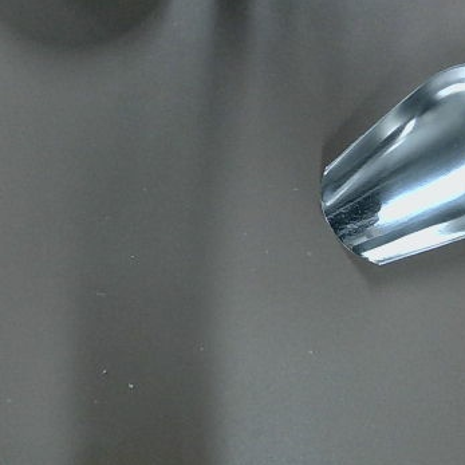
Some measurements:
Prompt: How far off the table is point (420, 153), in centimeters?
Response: 2.5 centimetres

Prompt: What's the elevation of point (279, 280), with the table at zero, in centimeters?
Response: 0.0 centimetres

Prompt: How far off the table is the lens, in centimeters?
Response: 40.2 centimetres

